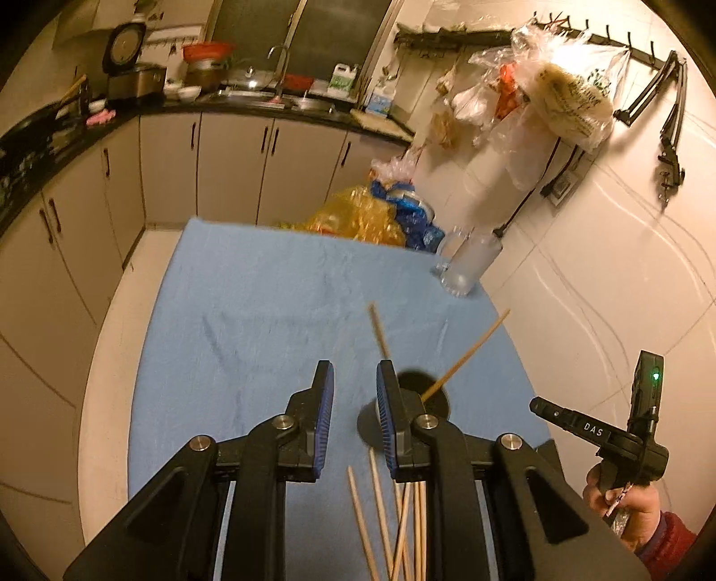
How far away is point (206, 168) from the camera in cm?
113.9

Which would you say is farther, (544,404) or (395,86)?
(395,86)

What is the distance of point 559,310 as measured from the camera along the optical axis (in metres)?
0.553

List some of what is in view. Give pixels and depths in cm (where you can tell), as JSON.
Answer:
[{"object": "white wall", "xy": [604, 268]}, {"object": "blue cloth", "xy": [269, 303], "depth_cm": 41.4}, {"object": "black cup", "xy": [425, 389]}]

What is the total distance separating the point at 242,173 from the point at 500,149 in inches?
46.69

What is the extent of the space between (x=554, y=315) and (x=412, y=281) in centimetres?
39.3

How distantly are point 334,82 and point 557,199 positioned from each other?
1.540m

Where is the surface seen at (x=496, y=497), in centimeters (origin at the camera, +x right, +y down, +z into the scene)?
(4.0, 5.6, 5.5)

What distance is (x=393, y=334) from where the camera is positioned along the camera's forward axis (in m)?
0.460

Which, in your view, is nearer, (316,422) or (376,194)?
(316,422)

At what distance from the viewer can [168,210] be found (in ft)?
4.105

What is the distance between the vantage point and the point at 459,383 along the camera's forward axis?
43.5 centimetres

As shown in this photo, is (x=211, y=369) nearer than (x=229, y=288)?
Yes

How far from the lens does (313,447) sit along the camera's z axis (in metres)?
0.072

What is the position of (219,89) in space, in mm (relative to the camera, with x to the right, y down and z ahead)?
(-817, -1253, 1146)

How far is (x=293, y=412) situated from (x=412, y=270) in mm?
542

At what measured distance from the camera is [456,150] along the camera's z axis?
939 millimetres

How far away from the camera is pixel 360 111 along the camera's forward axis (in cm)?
138.1
